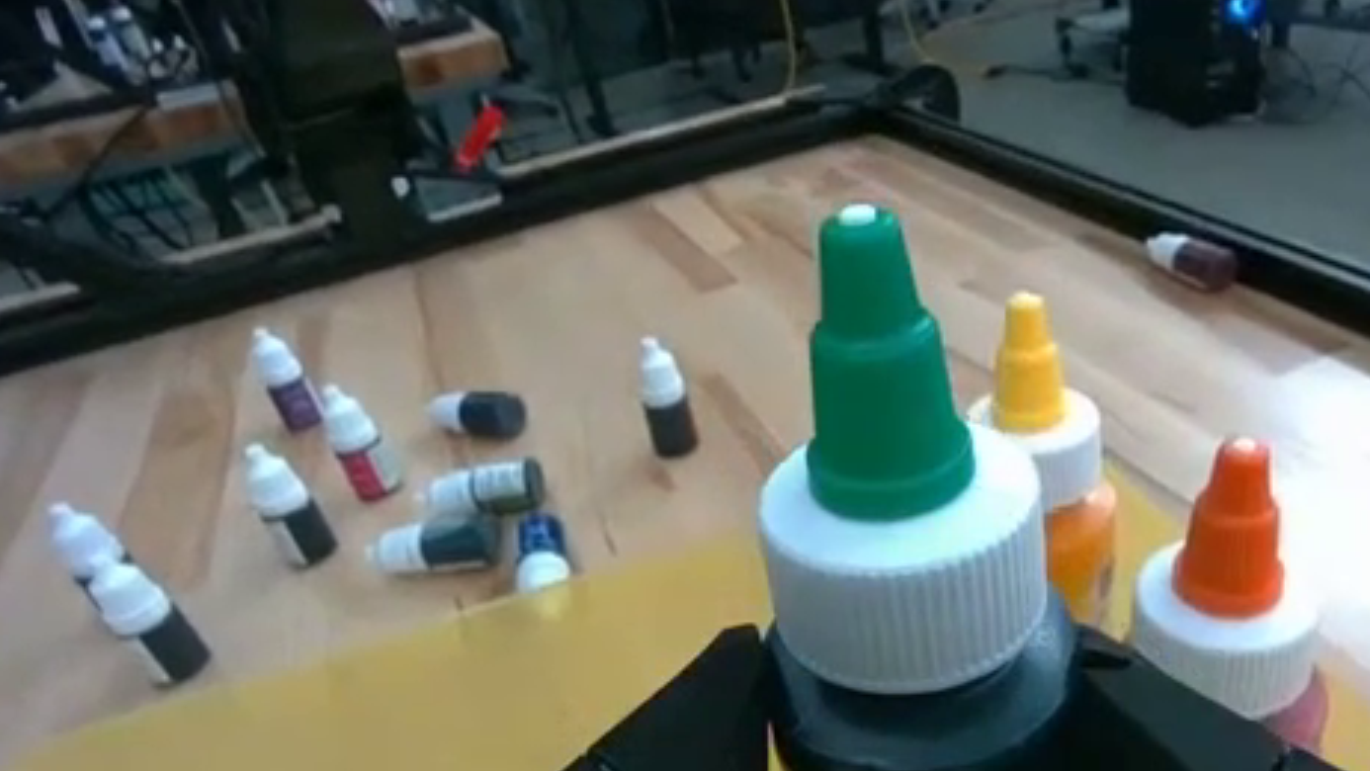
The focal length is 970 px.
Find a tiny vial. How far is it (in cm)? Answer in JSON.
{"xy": [283, 502], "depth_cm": 34.9}
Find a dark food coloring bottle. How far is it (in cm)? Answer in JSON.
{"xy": [143, 615], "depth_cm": 30.4}
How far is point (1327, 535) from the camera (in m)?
0.296
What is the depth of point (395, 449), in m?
0.431
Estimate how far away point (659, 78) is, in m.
4.761
